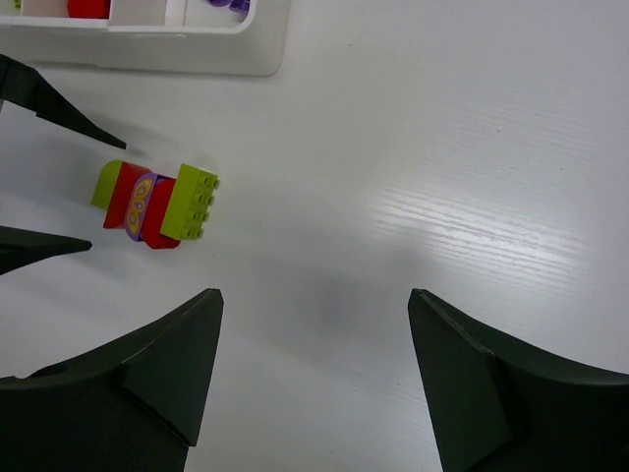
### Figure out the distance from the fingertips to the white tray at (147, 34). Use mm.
Approximately 242 millimeters.

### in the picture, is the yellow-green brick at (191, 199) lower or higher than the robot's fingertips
In the picture, the yellow-green brick at (191, 199) appears higher than the robot's fingertips.

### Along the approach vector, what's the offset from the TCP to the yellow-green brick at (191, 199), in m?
That'd be 0.160 meters.

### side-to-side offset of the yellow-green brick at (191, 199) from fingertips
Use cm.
Should be 10.6 centimeters left.

